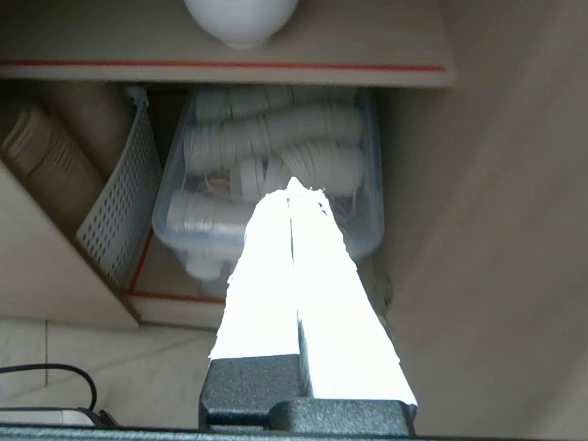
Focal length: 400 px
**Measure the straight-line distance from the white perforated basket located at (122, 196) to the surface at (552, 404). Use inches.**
24.0 in.

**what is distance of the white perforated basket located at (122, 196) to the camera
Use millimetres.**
639 mm.

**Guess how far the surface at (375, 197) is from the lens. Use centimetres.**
55.1 cm.

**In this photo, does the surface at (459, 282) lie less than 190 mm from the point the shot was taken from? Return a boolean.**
False

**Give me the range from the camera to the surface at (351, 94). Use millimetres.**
688 mm.

